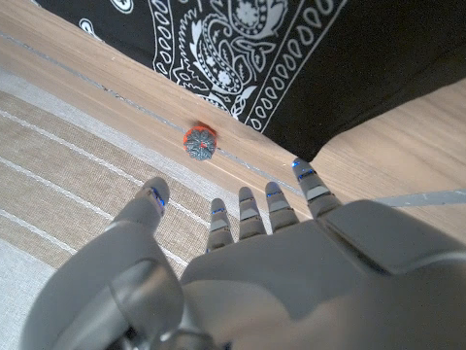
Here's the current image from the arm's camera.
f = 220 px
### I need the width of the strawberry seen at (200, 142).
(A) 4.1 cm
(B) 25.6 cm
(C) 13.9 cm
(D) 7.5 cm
A

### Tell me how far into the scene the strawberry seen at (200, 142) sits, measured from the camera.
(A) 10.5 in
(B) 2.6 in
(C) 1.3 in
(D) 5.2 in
A

